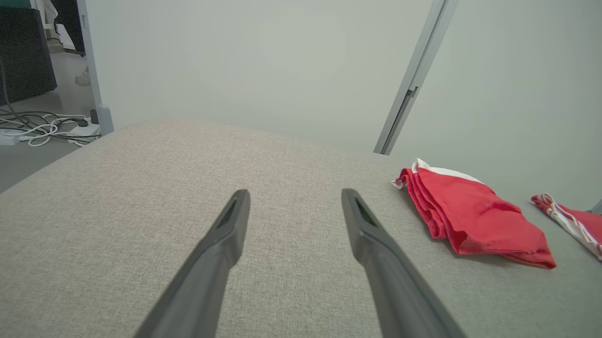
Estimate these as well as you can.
am i right that the surface at column 231, row 316 is further from camera than the surface at column 332, row 136
Write 1 for yes and 0 for no. -> 0
Tell me the distance from the camera to the surface at column 131, row 229. -> 220mm
How far apart are the surface at column 160, row 172 and the surface at column 115, row 87 in real space, point to point? -> 715mm
Depth to the surface at column 532, row 95, please. -> 734mm
